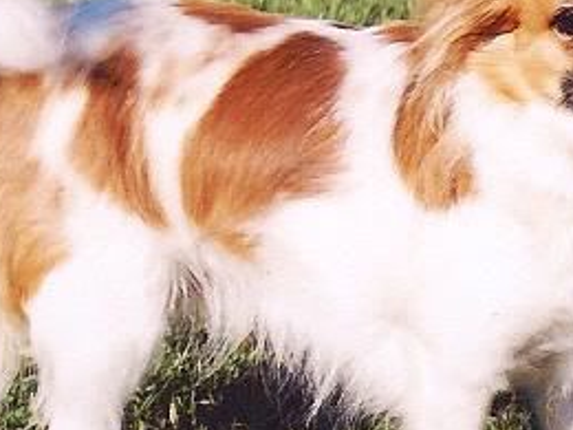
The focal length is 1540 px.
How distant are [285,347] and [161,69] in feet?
2.01

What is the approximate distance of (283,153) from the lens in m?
2.79

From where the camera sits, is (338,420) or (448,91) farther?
(338,420)

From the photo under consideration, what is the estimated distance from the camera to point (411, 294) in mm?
2689

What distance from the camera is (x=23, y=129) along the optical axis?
2.88 meters

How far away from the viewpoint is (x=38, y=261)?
2843 millimetres

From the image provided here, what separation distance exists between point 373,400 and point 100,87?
802 mm

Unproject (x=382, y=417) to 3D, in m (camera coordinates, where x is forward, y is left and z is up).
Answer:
(3.39, -0.21, -0.44)

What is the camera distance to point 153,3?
306 cm

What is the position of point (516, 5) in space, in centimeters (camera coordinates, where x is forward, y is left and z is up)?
(262, -39, 36)

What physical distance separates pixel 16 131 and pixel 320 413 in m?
1.07

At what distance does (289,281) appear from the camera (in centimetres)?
288

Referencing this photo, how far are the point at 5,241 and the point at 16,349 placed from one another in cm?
26

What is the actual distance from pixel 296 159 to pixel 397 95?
22cm

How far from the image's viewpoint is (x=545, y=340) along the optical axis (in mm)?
2656

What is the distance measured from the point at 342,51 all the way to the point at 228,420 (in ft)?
3.32

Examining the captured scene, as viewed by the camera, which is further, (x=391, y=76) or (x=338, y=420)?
(x=338, y=420)

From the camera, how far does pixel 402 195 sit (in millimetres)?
2678

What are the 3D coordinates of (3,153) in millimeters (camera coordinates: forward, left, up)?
(2889, 533, 116)

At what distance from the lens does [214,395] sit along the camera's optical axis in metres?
3.60

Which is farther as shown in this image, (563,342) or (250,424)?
(250,424)
